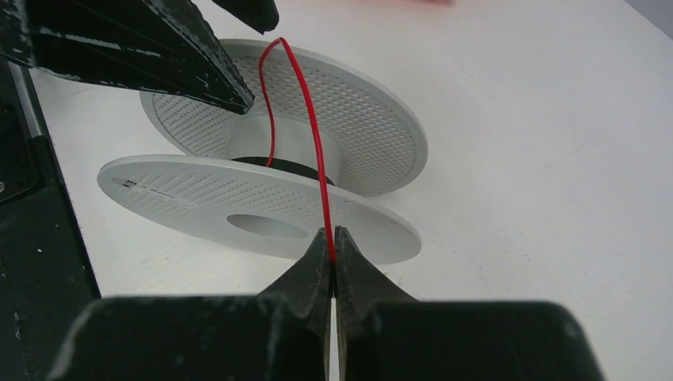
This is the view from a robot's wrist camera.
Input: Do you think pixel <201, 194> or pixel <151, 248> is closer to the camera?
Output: Pixel <201, 194>
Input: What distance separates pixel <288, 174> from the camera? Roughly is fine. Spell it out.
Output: Five inches
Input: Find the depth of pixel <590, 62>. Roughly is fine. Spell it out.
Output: Sixteen inches
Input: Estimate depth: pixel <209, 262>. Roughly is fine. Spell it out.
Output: Thirteen inches
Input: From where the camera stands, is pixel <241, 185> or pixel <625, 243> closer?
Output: Pixel <241, 185>
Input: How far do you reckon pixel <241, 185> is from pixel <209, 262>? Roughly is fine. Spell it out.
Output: Eight inches
